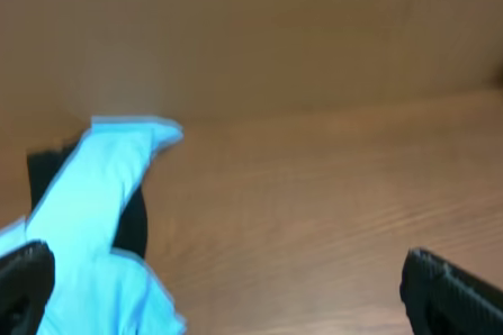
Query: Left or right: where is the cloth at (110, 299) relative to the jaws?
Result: left
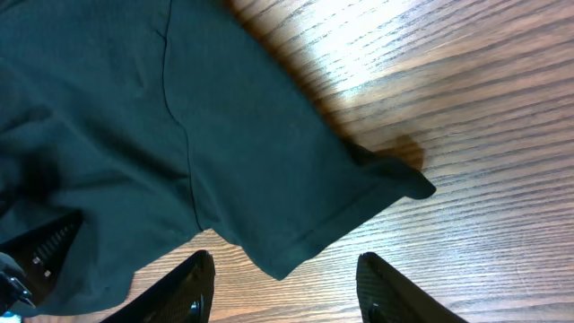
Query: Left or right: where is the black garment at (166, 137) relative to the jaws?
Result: left
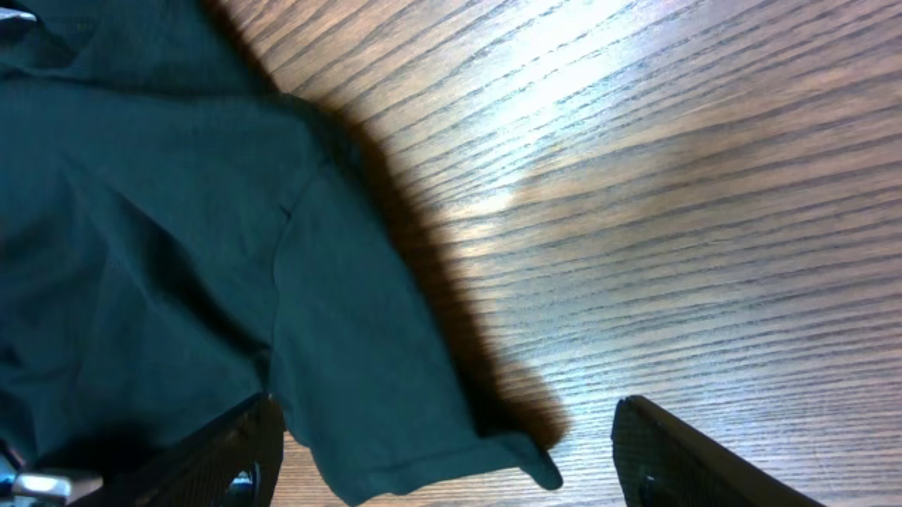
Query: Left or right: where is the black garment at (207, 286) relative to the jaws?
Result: left
